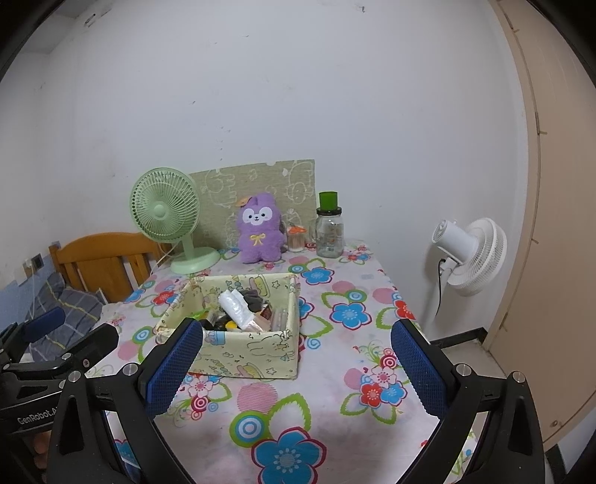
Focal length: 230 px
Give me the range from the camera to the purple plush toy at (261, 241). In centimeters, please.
65.7 cm.
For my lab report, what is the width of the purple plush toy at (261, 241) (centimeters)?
12.2 cm.
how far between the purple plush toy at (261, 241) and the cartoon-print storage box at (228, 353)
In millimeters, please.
420 mm.
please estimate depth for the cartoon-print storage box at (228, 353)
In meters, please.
0.274 m.
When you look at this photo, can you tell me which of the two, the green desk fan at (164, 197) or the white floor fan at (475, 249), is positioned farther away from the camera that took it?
The white floor fan.
